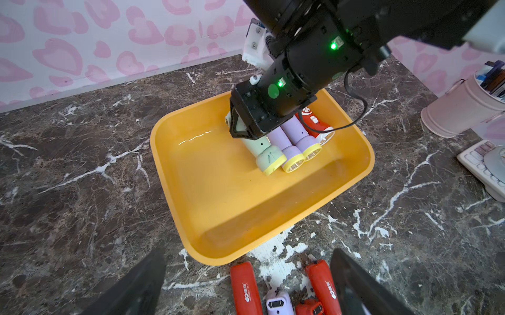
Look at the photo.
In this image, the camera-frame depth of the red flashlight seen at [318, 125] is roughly 367 millimeters.
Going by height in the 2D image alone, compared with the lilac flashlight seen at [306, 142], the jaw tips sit lower.
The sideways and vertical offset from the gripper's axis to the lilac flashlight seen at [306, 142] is 113 millimeters to the right and 44 millimeters down.
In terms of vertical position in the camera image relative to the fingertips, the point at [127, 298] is further down.
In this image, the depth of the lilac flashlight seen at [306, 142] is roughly 341 millimeters.
